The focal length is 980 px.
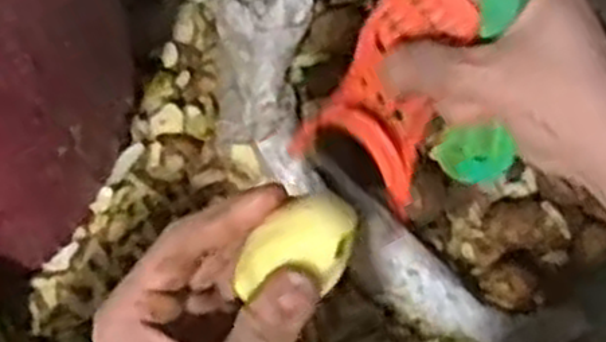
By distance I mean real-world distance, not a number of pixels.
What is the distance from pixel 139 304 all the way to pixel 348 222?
0.085m

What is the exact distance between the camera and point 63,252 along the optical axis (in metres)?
0.923

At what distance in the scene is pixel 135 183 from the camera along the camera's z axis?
0.907 m

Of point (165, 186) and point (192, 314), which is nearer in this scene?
point (192, 314)

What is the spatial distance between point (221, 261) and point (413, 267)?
45.2cm

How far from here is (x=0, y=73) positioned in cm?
61.0

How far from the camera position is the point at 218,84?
977 mm

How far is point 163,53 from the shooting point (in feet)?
3.281

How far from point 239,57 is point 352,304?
0.833 ft

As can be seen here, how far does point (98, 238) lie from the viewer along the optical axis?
906 millimetres

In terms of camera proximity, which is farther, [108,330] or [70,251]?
[70,251]

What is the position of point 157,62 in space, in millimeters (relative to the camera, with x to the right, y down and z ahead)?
(-147, -110, 994)

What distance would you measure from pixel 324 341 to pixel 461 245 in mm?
164

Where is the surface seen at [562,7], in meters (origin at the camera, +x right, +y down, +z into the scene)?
(0.106, -0.066, 0.397)

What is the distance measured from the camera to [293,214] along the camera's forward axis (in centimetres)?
35.7

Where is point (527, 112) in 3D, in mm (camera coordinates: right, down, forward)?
(92, -24, 399)

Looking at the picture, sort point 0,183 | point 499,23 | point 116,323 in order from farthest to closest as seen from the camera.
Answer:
point 0,183 → point 499,23 → point 116,323

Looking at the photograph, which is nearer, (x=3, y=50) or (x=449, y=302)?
(x=3, y=50)

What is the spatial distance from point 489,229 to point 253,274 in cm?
56.8

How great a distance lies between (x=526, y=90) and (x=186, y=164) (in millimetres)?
565

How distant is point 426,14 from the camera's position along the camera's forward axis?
41.8cm

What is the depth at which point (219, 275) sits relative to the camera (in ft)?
1.295

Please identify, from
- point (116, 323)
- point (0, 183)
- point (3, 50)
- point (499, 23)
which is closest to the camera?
point (116, 323)
